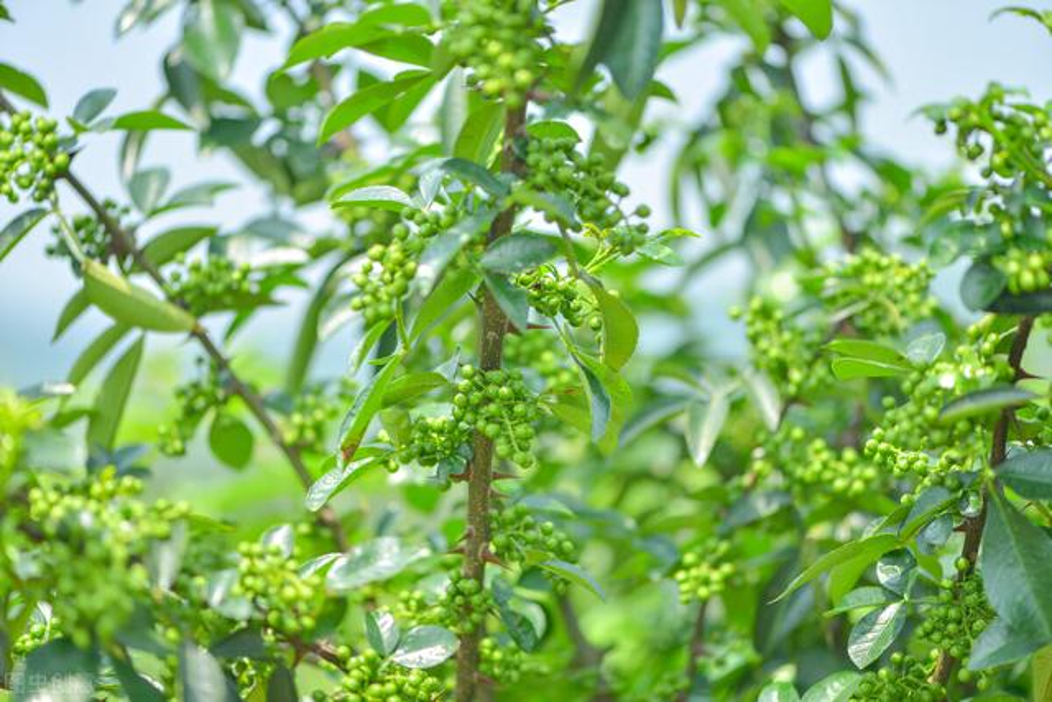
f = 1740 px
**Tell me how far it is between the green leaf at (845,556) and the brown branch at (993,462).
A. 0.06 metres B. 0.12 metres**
A

